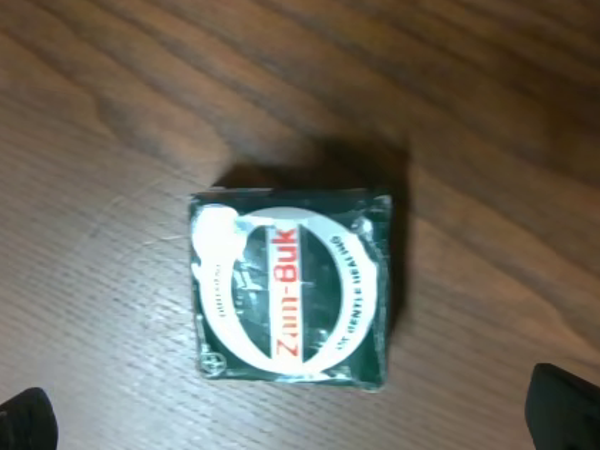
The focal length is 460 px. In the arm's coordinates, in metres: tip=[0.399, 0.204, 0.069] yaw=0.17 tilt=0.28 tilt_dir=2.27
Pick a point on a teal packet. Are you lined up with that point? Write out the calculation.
Teal packet: at (290, 248)
Spot straight below the gripper: (303, 326)
Error right in the image ~ -0.005 m
Error up in the image ~ 0.026 m
Image right, in the arm's axes = (cos(yaw), sin(yaw)) = (cos(0.17), sin(0.17)) = (0.986, 0.169)
Image up, in the arm's axes = (-sin(yaw), cos(yaw)) = (-0.169, 0.986)
Move = error right * image right + error up * image up = -0.005 * (0.986, 0.169) + 0.026 * (-0.169, 0.986) = (-0.009, 0.025) m
Target = tip + move = (0.399, 0.204) + (-0.009, 0.025) = (0.390, 0.229) m
Distance to move = sqrt((-0.009)**2 + 0.025**2) = 0.027 m
Lined up (within 0.02 m)? 0.027 >= 0.02, so no
